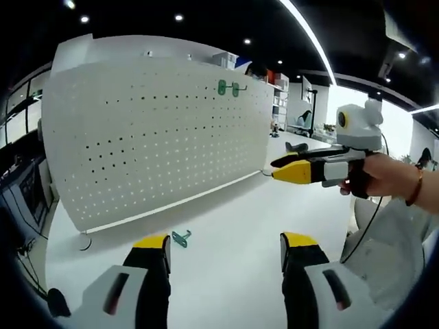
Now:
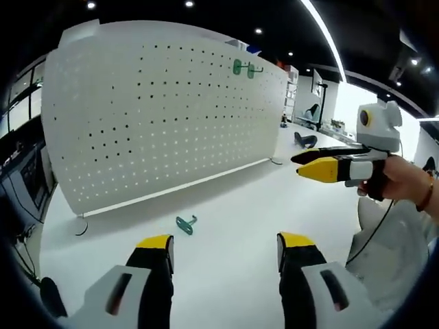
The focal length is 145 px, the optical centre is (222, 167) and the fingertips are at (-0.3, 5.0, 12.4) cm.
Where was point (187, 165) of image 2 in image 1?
[180, 183]
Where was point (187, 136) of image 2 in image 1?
[178, 156]
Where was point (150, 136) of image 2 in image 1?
[144, 158]
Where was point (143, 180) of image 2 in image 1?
[141, 199]
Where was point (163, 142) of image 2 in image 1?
[156, 163]
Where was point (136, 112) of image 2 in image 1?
[131, 137]
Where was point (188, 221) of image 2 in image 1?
[183, 235]
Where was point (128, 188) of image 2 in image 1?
[127, 207]
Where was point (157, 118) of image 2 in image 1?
[150, 142]
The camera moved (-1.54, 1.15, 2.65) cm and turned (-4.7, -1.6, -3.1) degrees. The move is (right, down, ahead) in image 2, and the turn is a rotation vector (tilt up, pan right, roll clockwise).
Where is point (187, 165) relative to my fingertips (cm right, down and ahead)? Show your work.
In image 1: (180, 183)
Lens distortion: small
Without the rotation = (180, 183) rotated by (4.7, 1.6, 3.1) degrees = (184, 169)
Shift in y = 169 - 165 = 4 px, too small to triangulate
Estimated depth ≈ 35.2 cm
Right of the camera ≈ -8.7 cm
Down from the camera ≈ -0.6 cm
Offset = (right, down, depth) - fingertips = (-8.7, -0.6, 35.2) - (-0.3, 5.0, 12.4) = (-8.4, -5.6, 22.8) cm
Between the fingers? no
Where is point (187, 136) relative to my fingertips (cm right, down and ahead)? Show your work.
In image 1: (178, 156)
Lens distortion: small
Without the rotation = (178, 156) rotated by (4.7, 1.6, 3.1) degrees = (183, 142)
Shift in y = 142 - 136 = 6 px, too small to triangulate
Estimated depth ≈ 31.6 cm
Right of the camera ≈ -8.0 cm
Down from the camera ≈ -7.2 cm
Offset = (right, down, depth) - fingertips = (-8.0, -7.2, 31.6) - (-0.3, 5.0, 12.4) = (-7.7, -12.2, 19.2) cm
Between the fingers? no
